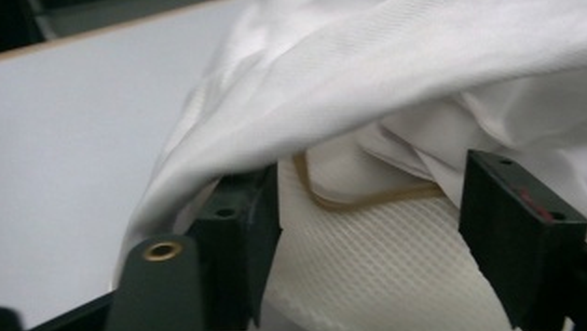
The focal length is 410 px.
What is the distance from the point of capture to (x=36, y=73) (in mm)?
344

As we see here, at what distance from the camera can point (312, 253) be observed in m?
0.163

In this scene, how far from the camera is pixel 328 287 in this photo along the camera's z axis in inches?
5.98

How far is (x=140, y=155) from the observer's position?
0.240m

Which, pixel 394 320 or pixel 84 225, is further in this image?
pixel 84 225

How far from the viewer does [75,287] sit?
0.567 feet

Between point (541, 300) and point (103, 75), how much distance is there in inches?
13.31

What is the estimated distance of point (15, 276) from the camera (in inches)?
7.13

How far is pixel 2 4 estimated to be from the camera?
1.402m

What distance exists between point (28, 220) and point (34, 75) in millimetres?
185

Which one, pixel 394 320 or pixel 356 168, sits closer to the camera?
pixel 394 320

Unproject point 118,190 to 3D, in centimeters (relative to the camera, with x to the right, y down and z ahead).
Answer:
(-8.9, 1.3, 21.8)

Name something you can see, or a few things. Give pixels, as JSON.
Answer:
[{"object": "cloth", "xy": [459, 41]}, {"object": "tan cord", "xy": [362, 203]}]

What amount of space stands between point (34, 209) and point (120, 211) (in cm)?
4.5

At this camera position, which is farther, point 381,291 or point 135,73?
point 135,73

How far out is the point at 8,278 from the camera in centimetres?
18.1

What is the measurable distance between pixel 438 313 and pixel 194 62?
0.271 metres

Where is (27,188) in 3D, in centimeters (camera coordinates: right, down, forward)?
(-14.0, 1.2, 22.8)
